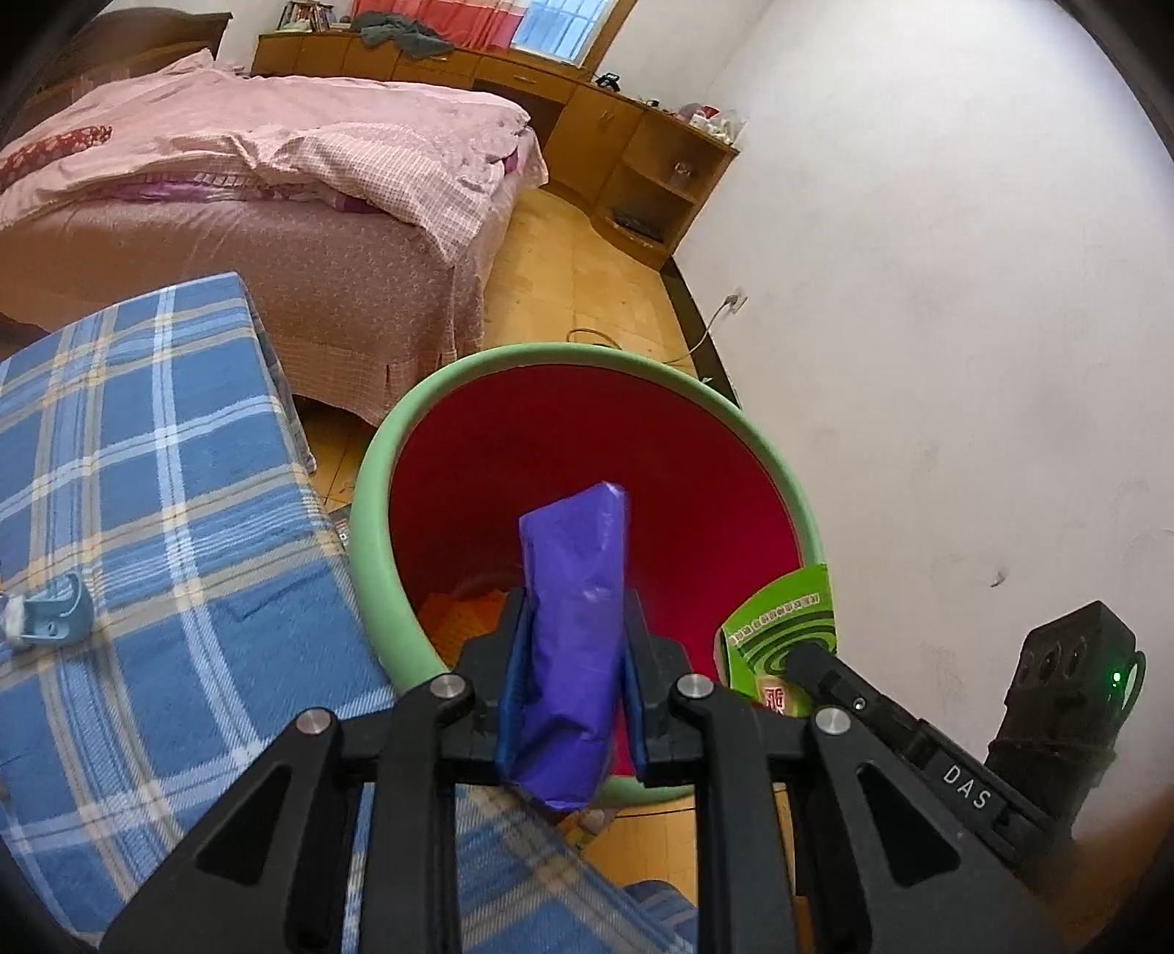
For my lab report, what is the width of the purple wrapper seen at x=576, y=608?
0.8 inches

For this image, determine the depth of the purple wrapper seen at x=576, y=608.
3.6 inches

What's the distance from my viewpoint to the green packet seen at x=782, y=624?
6.7 inches

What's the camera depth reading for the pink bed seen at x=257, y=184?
17.3 inches

